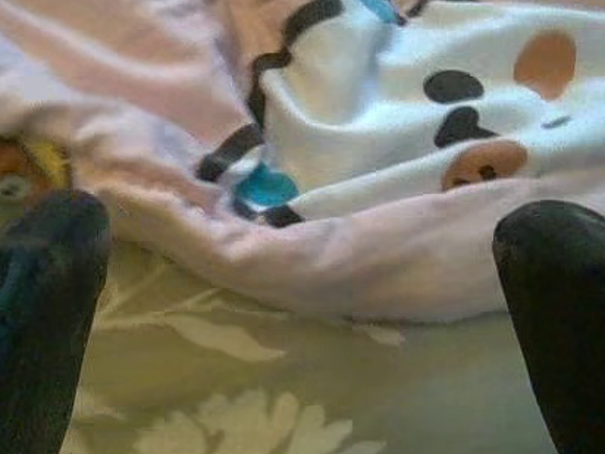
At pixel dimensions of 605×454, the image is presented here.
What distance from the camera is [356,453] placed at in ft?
0.777

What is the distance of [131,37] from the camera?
0.238 m

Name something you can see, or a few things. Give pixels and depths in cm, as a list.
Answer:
- pale flowered sheet (275,428): 23.9 cm

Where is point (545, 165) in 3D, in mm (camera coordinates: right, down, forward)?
(89, -23, 225)

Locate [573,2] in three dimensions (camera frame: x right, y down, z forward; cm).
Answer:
(11.8, -9.9, 26.3)

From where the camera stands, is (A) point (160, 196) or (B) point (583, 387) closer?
(B) point (583, 387)

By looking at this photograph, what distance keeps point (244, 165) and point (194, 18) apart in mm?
69

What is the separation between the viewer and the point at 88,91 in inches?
8.73

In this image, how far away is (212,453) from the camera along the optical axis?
0.798 ft

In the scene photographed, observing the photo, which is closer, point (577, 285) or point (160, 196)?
point (577, 285)

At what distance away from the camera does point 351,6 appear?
9.79 inches

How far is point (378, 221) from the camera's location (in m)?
0.218

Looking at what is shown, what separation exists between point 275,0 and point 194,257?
0.114m

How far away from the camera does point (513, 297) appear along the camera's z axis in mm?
100

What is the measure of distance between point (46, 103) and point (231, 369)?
0.123 metres

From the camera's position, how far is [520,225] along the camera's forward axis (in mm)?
99

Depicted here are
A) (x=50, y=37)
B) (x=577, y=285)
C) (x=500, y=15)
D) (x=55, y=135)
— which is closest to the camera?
(x=577, y=285)
